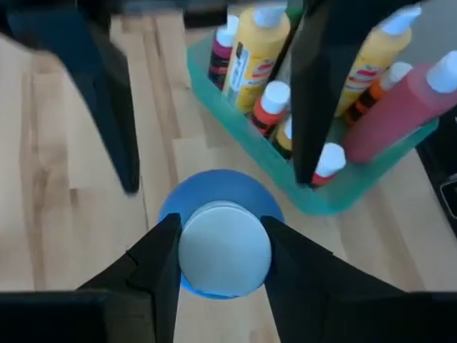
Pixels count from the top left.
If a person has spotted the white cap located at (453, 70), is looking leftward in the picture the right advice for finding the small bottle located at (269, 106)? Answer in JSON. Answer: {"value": "yes"}
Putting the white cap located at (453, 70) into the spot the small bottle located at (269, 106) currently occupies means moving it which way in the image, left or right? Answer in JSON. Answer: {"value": "left"}
